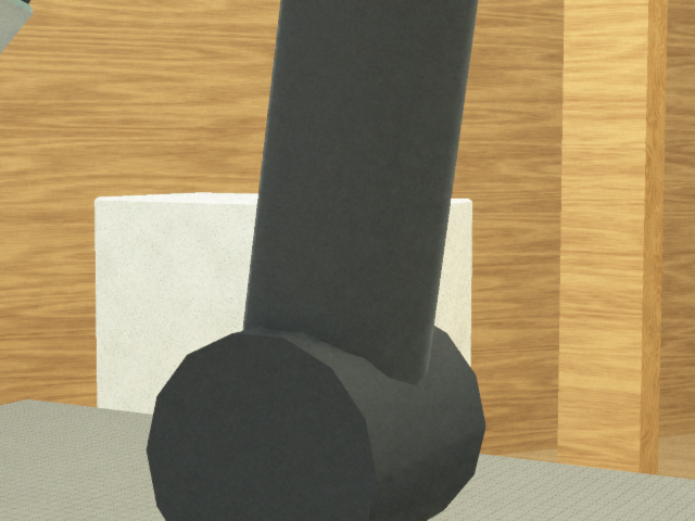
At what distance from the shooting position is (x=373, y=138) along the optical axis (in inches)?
21.77

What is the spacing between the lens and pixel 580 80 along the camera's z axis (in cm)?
202.2

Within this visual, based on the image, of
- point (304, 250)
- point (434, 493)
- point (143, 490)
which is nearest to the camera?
point (304, 250)

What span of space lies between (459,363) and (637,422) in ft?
4.726

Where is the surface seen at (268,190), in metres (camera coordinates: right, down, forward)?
(-0.033, -0.029, 0.578)

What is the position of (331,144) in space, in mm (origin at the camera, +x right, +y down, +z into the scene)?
(-6, -46, 555)

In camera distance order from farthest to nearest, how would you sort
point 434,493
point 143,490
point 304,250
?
1. point 143,490
2. point 434,493
3. point 304,250

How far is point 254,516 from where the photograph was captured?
563 millimetres

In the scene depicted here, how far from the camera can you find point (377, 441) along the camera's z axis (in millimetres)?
542

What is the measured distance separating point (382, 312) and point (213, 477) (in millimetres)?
98

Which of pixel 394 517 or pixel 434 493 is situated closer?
pixel 394 517

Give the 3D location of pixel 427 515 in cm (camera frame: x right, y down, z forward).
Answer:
(3.6, 11.5, 62.4)

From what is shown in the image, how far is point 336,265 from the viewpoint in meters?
0.561

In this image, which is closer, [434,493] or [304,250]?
[304,250]

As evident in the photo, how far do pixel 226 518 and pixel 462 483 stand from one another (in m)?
0.121

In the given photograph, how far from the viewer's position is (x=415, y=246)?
57.0 centimetres

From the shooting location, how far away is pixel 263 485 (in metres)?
0.560

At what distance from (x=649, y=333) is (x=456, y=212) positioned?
14.85 inches

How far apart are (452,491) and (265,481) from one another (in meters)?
0.107

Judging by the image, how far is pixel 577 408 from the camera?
6.758ft

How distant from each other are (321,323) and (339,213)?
1.81 inches

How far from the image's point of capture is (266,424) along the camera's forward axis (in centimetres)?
55.8
